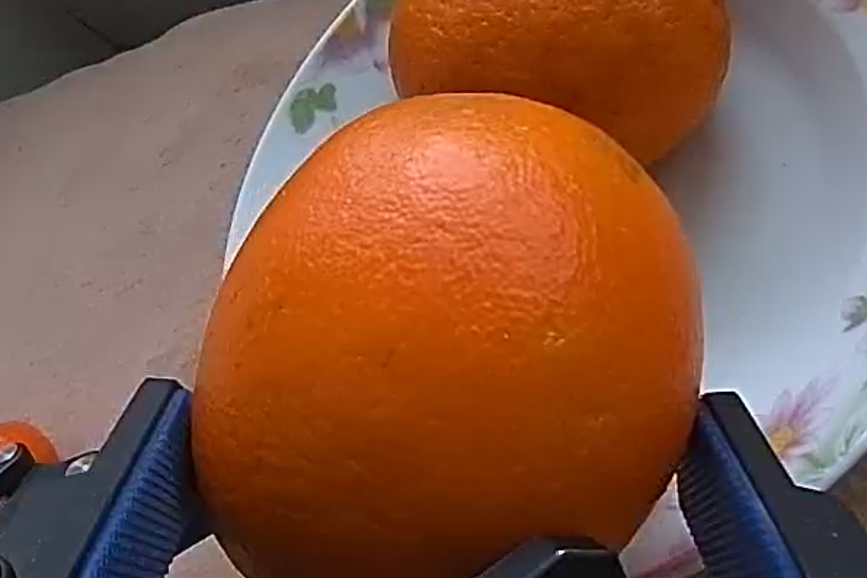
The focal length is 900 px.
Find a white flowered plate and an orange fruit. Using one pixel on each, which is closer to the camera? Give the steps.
White flowered plate: pixel (832, 188), depth ≈ 16.1 cm
Orange fruit: pixel (453, 332), depth ≈ 8.9 cm
Depths: 8.9 < 16.1
Closer: orange fruit
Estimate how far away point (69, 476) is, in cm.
9.2
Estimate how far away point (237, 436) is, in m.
0.097
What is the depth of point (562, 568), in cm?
8.3
